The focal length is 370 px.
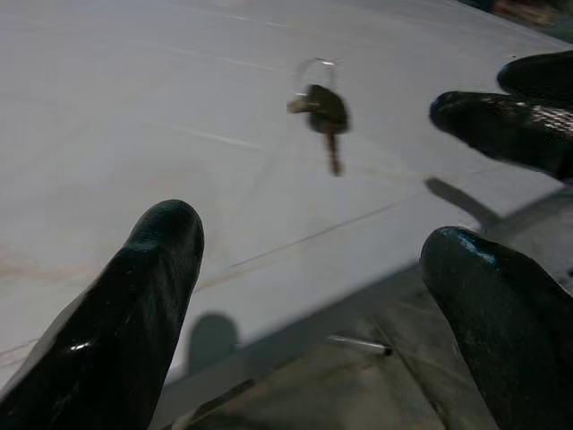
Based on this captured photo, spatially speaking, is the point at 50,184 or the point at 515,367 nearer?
the point at 515,367

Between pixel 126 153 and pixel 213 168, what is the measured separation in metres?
0.06

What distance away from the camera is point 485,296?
0.08 metres

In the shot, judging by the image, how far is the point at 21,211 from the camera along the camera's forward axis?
0.608 feet

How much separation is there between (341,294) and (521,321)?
11.0cm

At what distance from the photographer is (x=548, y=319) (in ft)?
0.21

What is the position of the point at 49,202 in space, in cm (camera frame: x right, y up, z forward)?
(-12.8, 0.7, 19.2)

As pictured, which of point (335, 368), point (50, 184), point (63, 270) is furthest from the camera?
point (335, 368)

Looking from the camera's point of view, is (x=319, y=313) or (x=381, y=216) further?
(x=381, y=216)

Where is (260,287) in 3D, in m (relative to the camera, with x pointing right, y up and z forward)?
(-0.013, -0.034, 0.171)

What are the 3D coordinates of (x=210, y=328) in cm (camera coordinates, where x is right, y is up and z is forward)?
(-3.3, -4.8, 15.4)

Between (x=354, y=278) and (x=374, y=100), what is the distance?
7.04 inches

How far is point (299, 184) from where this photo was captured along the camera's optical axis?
0.22m

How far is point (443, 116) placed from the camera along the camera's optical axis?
6.17 inches

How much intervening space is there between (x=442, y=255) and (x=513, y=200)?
0.17m

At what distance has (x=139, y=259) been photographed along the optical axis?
71mm

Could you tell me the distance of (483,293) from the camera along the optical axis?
0.254ft

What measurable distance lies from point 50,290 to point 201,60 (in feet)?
0.82

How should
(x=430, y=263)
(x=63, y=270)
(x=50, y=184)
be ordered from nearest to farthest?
(x=430, y=263) → (x=63, y=270) → (x=50, y=184)

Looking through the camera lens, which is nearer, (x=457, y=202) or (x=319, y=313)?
(x=319, y=313)

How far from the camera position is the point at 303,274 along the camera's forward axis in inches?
7.02

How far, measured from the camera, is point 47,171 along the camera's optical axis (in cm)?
20.9

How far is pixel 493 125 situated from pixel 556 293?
0.10 m
